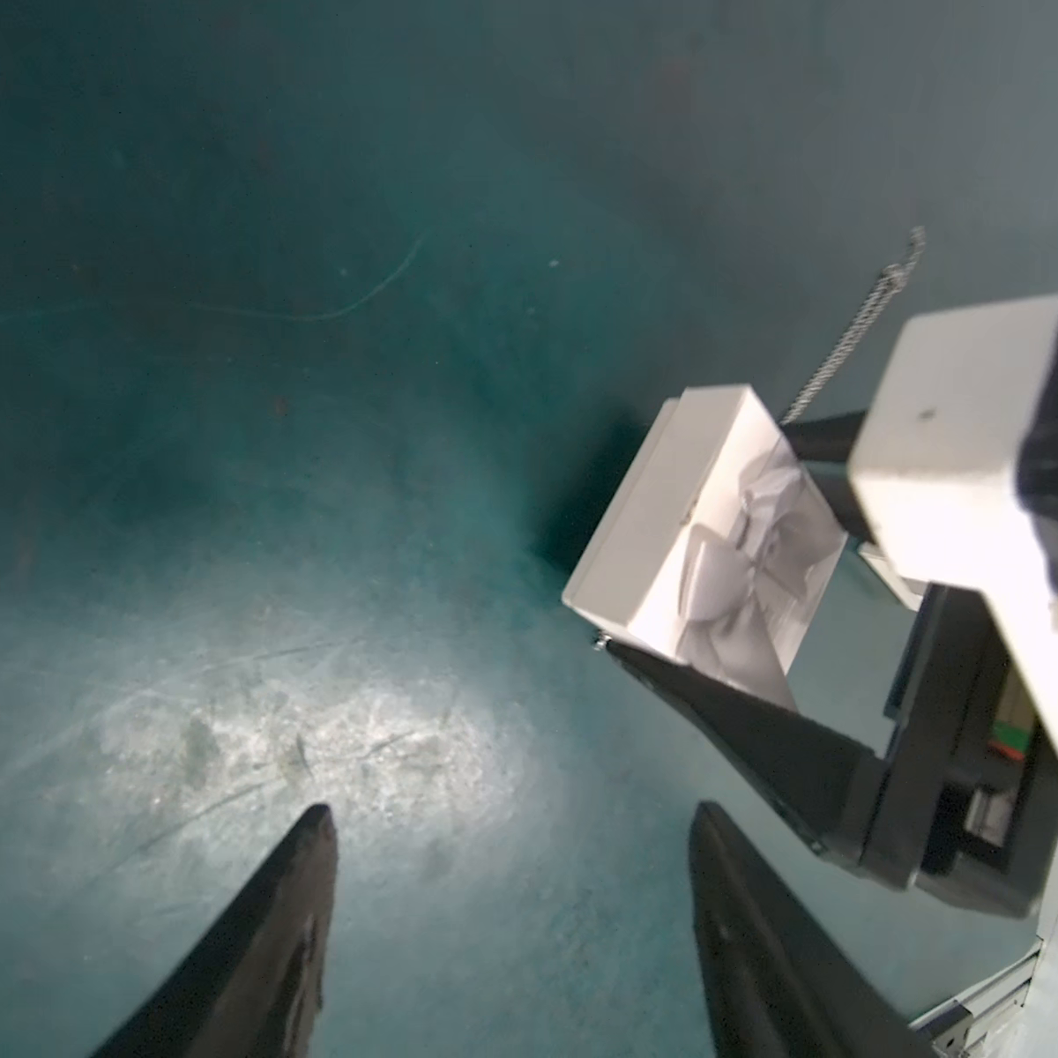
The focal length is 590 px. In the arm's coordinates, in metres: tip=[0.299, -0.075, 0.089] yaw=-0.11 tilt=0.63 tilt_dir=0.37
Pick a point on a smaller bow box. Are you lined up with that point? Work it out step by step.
Smaller bow box: at (700, 578)
Spot straight below the gripper: (354, 657)
Gap right in the image ≈ 0.083 m
Gap up in the image ≈ 0.018 m
Image right, in the arm's axes = (cos(yaw), sin(yaw)) = (cos(-0.11), sin(-0.11)) = (0.994, -0.110)
Image up, in the arm's axes = (-sin(yaw), cos(yaw)) = (0.110, 0.994)
Move = gap right × image right + gap up × image up = 0.083 × (0.994, -0.110) + 0.018 × (0.110, 0.994) = (0.084, 0.009) m
Target = tip + move = (0.299, -0.075) + (0.084, 0.009) = (0.383, -0.066) m
Distance to move = √(0.084² + 0.009²) = 0.084 m
Lined up (within 0.02 m)? 0.084 ≥ 0.02, so no
